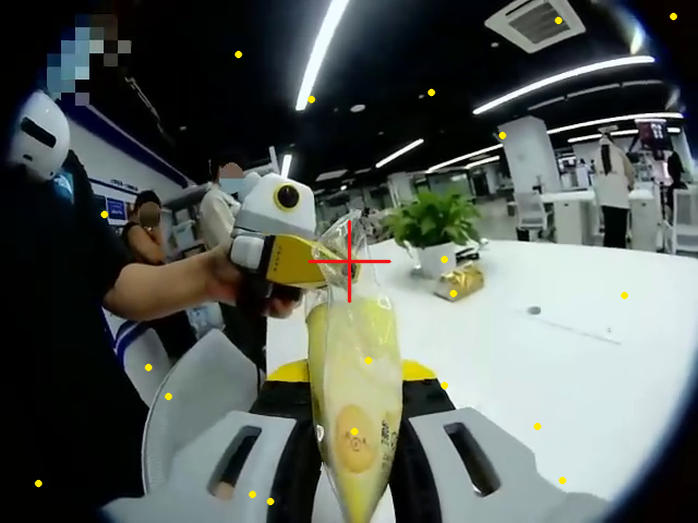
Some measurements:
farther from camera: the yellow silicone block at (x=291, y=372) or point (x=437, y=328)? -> point (x=437, y=328)
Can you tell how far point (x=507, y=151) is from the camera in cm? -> around 395.9 centimetres
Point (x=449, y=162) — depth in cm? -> around 468.2 centimetres
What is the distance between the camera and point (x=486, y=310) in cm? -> around 50.0 centimetres
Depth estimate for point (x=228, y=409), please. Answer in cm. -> around 29.1 centimetres
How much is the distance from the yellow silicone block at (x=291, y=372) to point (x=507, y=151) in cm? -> around 586.6 centimetres
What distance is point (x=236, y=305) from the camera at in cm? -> around 22.2 centimetres
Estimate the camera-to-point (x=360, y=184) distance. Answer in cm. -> around 511.2 centimetres
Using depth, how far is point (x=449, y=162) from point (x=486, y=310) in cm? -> around 518.0 centimetres
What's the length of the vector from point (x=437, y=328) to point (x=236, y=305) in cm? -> around 44.7 centimetres
